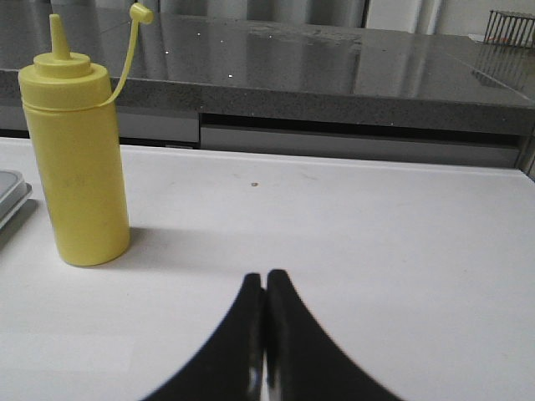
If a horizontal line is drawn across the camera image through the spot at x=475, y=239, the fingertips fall below it.
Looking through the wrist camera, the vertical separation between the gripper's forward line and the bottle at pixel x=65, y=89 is 3.6 centimetres up.
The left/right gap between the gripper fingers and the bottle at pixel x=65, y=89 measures 14.2 centimetres to the left.
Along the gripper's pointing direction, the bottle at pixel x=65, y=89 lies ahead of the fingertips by 19.4 centimetres.
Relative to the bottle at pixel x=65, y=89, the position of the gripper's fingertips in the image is lower.
